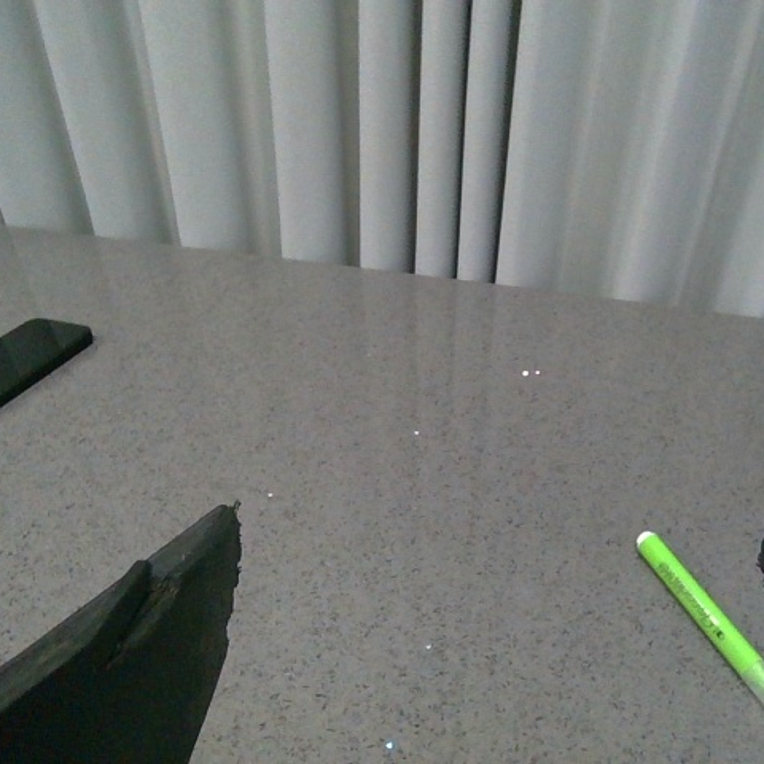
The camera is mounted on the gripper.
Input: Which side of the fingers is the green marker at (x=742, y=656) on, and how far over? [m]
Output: Probably 0.153 meters right.
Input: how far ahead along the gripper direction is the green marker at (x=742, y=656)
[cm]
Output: Estimated 13.9 centimeters.
